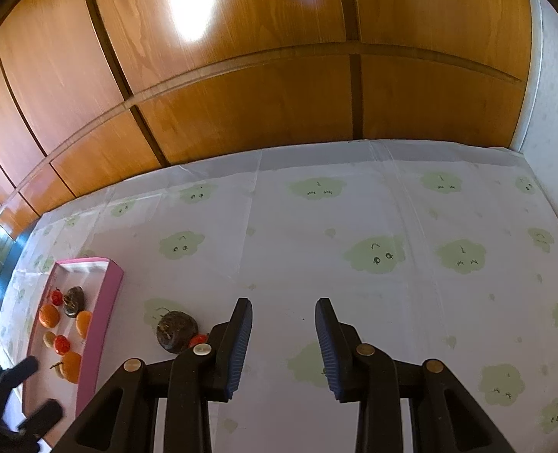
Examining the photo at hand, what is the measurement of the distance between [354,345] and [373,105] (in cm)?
37.3

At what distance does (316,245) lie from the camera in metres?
0.251

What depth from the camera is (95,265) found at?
273 mm

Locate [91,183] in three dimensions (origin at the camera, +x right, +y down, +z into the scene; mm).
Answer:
(-496, -124, 474)

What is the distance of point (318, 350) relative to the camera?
0.594ft

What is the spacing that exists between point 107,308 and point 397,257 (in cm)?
35.1

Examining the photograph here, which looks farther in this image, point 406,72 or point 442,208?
point 406,72

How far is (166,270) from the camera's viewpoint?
266 mm

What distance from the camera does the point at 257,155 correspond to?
1.236 ft

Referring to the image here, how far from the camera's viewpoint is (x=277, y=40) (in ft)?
0.862

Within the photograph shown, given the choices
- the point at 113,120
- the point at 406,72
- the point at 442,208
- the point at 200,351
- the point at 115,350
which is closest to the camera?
the point at 200,351

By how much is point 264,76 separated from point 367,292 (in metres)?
0.330

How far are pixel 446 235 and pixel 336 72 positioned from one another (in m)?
0.276

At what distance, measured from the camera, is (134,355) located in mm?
198

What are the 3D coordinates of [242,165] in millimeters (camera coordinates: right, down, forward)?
(-58, -98, 369)

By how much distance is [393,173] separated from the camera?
301 mm

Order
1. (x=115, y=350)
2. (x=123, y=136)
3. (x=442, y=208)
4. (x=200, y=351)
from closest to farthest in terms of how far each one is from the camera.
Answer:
(x=200, y=351) < (x=115, y=350) < (x=442, y=208) < (x=123, y=136)

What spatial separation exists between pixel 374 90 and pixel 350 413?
0.416 m

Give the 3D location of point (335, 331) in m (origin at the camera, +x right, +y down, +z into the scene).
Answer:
(0.023, 0.043, 0.088)

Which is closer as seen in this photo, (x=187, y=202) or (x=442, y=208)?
(x=442, y=208)

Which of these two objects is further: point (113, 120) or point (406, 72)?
point (113, 120)

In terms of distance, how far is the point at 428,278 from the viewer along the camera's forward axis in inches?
7.88

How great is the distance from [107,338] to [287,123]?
1.377ft
